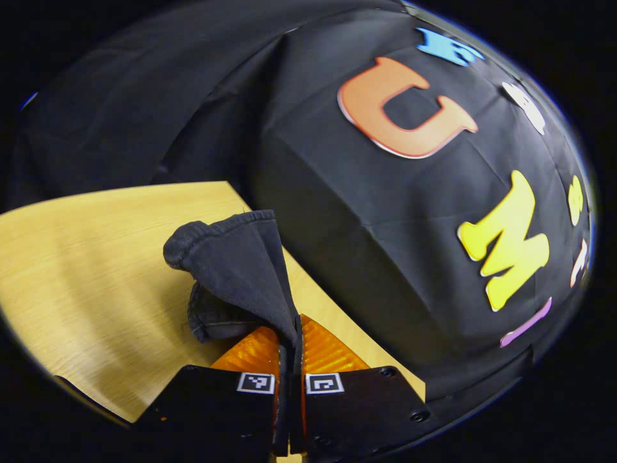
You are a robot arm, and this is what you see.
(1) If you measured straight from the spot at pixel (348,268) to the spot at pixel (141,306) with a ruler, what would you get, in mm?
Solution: Approximately 415 mm.
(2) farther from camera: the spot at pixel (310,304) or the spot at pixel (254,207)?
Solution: That's the spot at pixel (254,207).
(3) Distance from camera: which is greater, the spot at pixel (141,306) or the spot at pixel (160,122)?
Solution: The spot at pixel (160,122) sits farther back.
